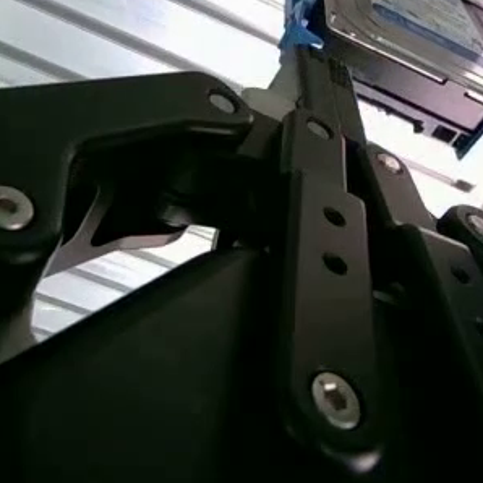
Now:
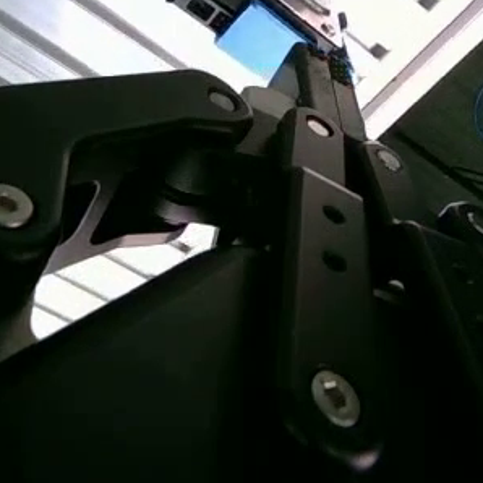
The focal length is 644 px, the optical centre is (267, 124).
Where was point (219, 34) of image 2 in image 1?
[462, 151]
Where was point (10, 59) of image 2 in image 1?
hidden
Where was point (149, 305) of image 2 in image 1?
on the gripper
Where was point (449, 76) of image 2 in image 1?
out of view
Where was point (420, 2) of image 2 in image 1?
out of view
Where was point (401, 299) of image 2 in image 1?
on the gripper
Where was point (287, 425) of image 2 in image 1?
on the gripper
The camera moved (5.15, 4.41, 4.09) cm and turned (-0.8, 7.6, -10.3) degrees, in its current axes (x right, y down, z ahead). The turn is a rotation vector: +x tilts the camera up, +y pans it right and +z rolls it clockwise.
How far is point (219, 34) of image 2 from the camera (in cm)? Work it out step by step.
Match in image 1: (462, 151)
Lens distortion: small
Without the rotation = (462, 151) rotated by (0.8, -7.6, 10.3) degrees = (365, 167)
Shift in x = 365 - 219 = 146 px
Pixels from centre = 365 - 267 = 98 px
Depth = (focal length * move right - pixels from centre * move ahead) / shift = (644 * 5.15 - 98 * 4.09) / 146 = (3316.6 - 400.82) / 146 = 2915.78 / 146 = 20.0 cm
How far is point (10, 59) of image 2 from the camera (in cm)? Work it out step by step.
Match in image 1: hidden, so can't triangulate
Estimated depth ≈ 38.1 cm
